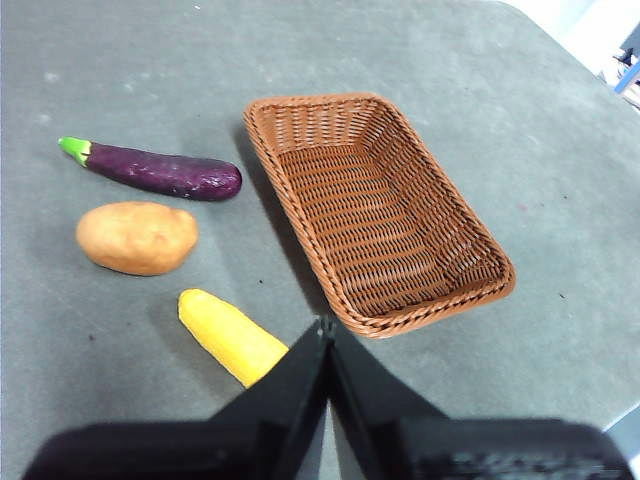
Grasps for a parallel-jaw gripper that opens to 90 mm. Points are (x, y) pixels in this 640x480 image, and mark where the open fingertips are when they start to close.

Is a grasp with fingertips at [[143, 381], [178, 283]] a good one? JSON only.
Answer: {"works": false, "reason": "slips"}

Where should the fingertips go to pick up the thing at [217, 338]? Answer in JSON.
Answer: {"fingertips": [[200, 371], [256, 320]]}

